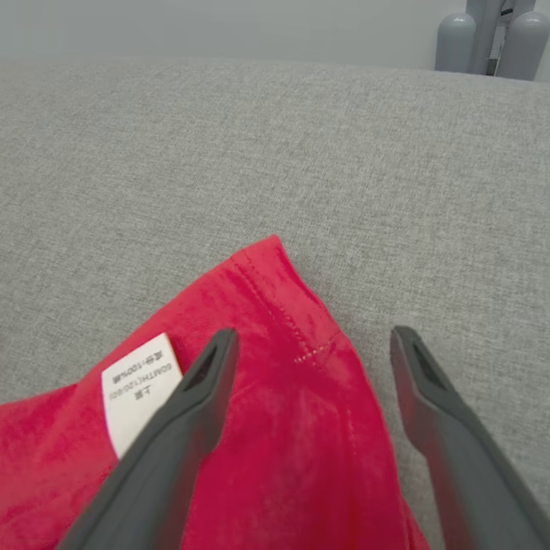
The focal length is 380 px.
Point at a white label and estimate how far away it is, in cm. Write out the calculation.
Pixel: (137, 385)
Opposite edges: (106, 421), (170, 341)
Span in pixels = sqrt((170 - 106)^2 + (421 - 341)^2) = 102 px
Physical span: about 3.2 cm
Depth = focal length * physical span / span in pixels = 380 * 3.2 / 102 = 11.9 cm
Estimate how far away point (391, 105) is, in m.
0.183
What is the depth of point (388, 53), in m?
0.444
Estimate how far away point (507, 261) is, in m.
0.134
